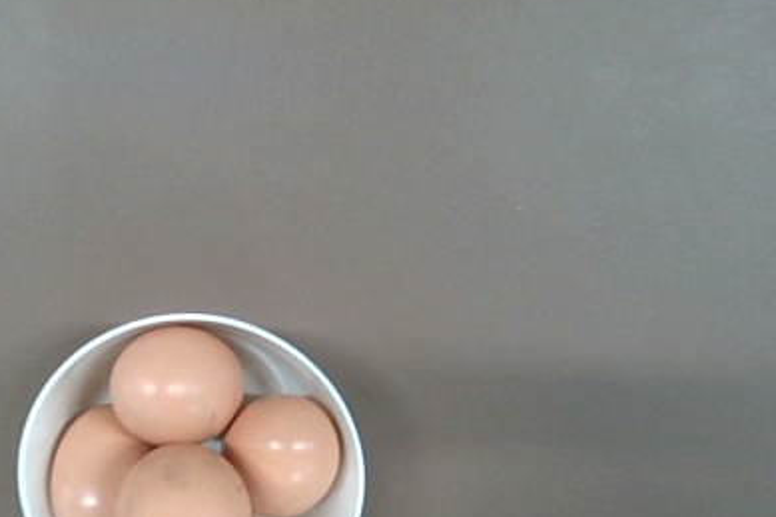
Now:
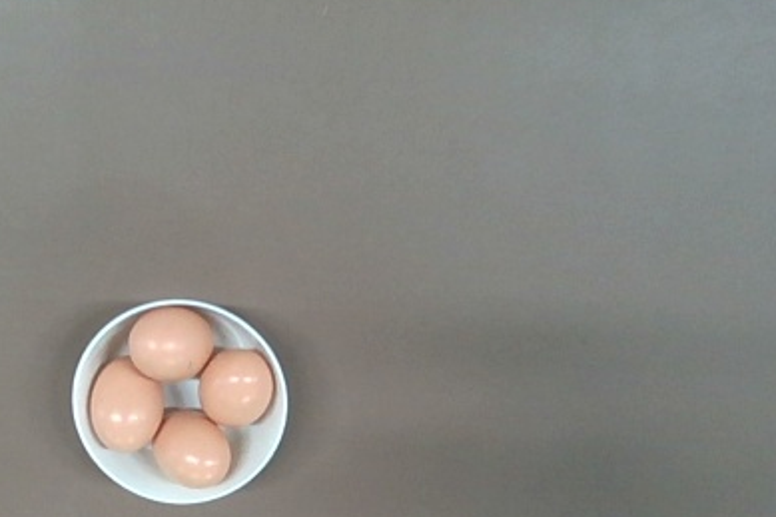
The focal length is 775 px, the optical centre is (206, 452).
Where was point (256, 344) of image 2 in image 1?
[310, 386]
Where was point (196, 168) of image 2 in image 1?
[218, 112]
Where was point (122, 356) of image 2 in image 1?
[102, 404]
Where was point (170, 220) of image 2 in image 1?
[178, 195]
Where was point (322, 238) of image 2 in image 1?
[414, 221]
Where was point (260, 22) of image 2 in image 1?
out of view
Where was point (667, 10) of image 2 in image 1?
out of view
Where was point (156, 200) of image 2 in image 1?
[156, 164]
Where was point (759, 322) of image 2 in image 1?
out of view
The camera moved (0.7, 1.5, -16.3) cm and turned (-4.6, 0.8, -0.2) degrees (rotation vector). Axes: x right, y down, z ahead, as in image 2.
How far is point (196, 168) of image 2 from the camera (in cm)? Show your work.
Same point in image 1: (218, 112)
Lens distortion: small
Corrected for the turn = (218, 112) rotated by (4.6, -0.8, 0.2) degrees = (209, 35)
Disparity in y = 35 - 168 = -133 px
Pixels from centre = 35 - 452 = -417 px
Depth = (focal length * move down - pixels from centre * move ahead) / disparity = (775 * 1.5 - (-417) * (-16.3)) / (-133) = (1162.5 - 6797.1) / (-133) = -5634.6 / (-133) = 42.4 cm
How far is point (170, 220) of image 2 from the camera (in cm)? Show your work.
Same point in image 1: (178, 195)
Lens distortion: small
Corrected for the turn = (178, 195) rotated by (4.6, -0.8, 0.2) degrees = (167, 124)
Disparity in y = 124 - 220 = -96 px
Pixels from centre = 124 - 452 = -328 px
Depth = (focal length * move down - pixels from centre * move ahead) / disparity = (775 * 1.5 - (-328) * (-16.3)) / (-96) = (1162.5 - 5346.4) / (-96) = -4183.9 / (-96) = 43.6 cm
